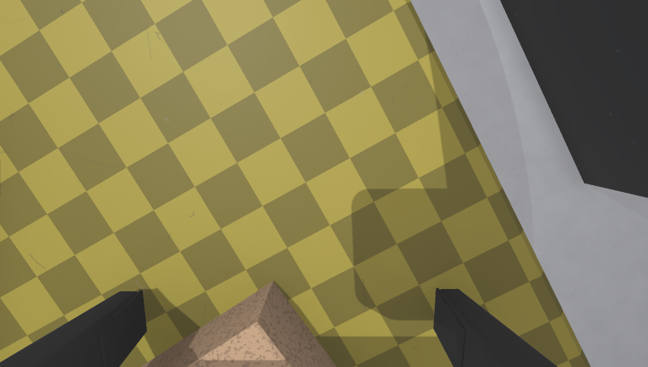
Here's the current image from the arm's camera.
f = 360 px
[request] Point (584, 121) — depth? No need to be exact.
[reply] About 622 mm.
[request] Depth reading at point (17, 339)? No need to be exact.
[reply] About 132 mm.
[request] Tell me how far into the scene point (552, 116) sits, measured from the camera. No need to be exact.
[reply] About 700 mm.
[request] From this vantage point, how far off is point (91, 248)? No need to be exact.
[reply] About 126 mm.
[request] Guess how far point (96, 156) is from the lens. No need to be exact.
[reply] About 121 mm.
[request] Not the pixel distance, the real one: how far is point (552, 116) from point (375, 8)? No need to be exact.
[reply] About 729 mm.
[request] Tell me the distance from the viewpoint to point (375, 8). No need to be exact.
[reply] About 111 mm.
